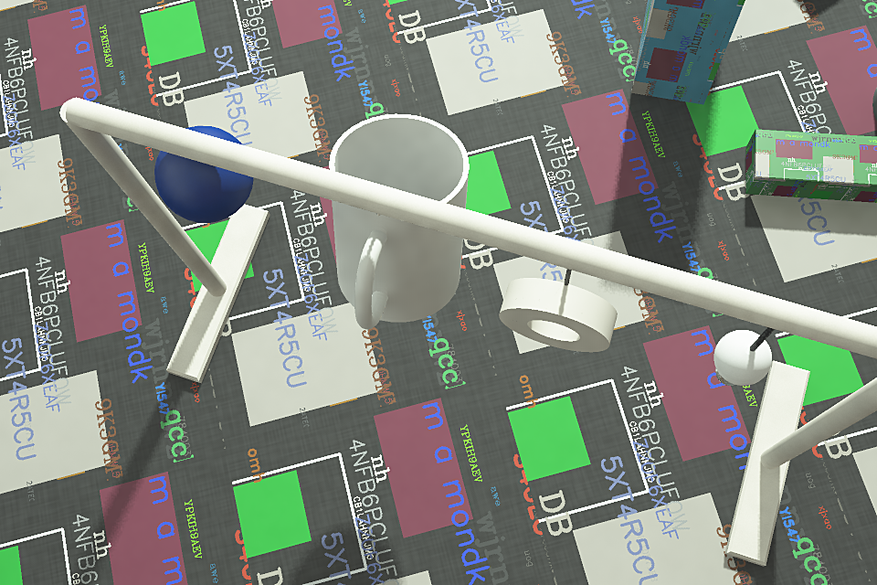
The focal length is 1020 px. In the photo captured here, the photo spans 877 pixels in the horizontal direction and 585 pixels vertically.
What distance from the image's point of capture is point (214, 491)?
83.0 cm

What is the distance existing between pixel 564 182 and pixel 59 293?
45.2 cm

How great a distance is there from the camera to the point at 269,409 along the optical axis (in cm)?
84.8

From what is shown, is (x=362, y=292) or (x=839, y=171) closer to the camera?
(x=362, y=292)

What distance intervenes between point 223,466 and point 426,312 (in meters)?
0.283

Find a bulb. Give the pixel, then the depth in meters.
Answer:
(741,359), 0.575 meters

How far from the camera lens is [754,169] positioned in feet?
2.821

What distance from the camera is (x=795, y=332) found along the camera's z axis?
1.673ft

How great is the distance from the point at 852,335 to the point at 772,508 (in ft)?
1.076

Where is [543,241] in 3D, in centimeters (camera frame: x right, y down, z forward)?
(5.4, -2.6, 52.6)

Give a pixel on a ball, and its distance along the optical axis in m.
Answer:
[201, 184], 0.571 m

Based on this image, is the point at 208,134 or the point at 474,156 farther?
the point at 474,156

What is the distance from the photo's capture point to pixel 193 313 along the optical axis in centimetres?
86.6

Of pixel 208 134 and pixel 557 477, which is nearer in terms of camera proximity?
pixel 208 134

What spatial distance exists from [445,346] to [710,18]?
337 millimetres

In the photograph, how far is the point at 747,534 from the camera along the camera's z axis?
0.786 meters

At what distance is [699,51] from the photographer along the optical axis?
838 mm

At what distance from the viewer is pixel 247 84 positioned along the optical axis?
946 mm

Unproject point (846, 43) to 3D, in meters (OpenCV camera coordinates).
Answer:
(0.371, -0.226, 0.927)
